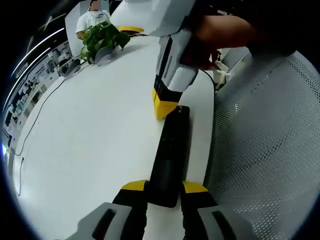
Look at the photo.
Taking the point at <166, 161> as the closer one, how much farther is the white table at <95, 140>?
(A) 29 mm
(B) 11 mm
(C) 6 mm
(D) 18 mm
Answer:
A
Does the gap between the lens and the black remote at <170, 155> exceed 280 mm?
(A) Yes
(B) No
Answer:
B
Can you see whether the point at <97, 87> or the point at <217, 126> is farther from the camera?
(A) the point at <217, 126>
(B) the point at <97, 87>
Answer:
B
